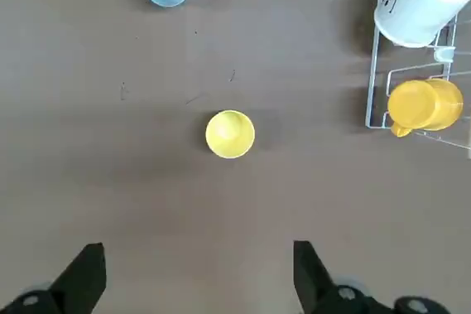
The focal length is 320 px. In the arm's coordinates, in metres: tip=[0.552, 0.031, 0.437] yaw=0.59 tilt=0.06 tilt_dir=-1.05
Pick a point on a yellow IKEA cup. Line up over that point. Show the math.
Yellow IKEA cup: at (429, 104)
Spot straight below the gripper: (216, 123)
Error right in the image ≈ 0.280 m
Error up in the image ≈ 0.039 m
Image right, in the arm's axes = (cos(yaw), sin(yaw)) = (cos(0.59), sin(0.59)) = (0.831, 0.556)
Image up, in the arm's axes = (-sin(yaw), cos(yaw)) = (-0.556, 0.831)
Move = error right · image right + error up · image up = 0.280 · (0.831, 0.556) + 0.039 · (-0.556, 0.831) = (0.211, 0.188) m
Goal = tip + move = (0.552, 0.031) + (0.211, 0.188) = (0.763, 0.219) m
Length of the move = √(0.211² + 0.188²) = 0.283 m
Lined up to begin with (within 0.02 m)? 0.283 ≥ 0.02, so no
